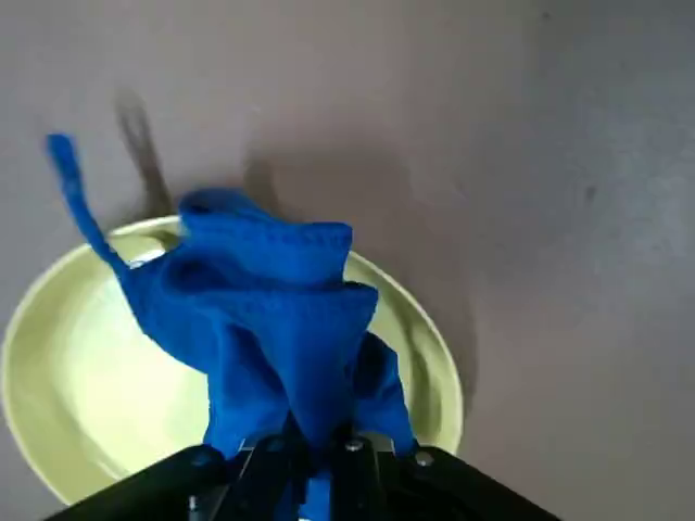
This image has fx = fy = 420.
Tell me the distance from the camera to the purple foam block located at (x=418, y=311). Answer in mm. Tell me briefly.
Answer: I can't see the purple foam block here.
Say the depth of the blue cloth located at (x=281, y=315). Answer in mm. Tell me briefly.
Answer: Depth: 117 mm.
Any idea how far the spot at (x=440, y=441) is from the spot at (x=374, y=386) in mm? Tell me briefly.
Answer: Just about 75 mm.
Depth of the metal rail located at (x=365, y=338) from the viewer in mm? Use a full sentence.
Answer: I don't see the metal rail anywhere in the frame.
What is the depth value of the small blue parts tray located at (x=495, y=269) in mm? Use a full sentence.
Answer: The camera can't see the small blue parts tray from here.
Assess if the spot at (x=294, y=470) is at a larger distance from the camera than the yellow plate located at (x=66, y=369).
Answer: No.
